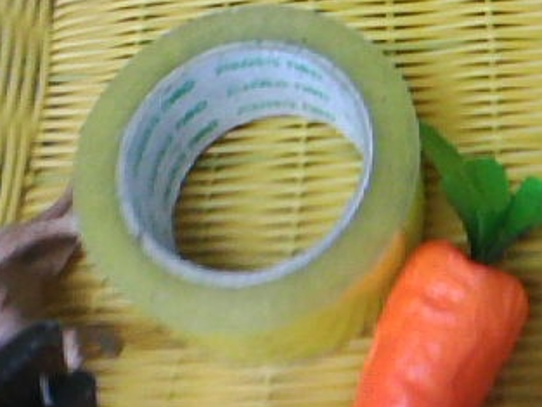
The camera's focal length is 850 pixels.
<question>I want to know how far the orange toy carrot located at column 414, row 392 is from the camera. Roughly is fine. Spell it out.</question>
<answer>Twenty-five centimetres.</answer>
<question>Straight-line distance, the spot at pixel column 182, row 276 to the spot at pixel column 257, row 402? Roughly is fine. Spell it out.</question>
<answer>Six centimetres.</answer>
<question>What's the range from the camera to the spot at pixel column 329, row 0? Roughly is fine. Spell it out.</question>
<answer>Thirty-four centimetres.</answer>
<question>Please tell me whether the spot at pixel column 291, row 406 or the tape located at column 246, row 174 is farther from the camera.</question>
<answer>The tape located at column 246, row 174.</answer>
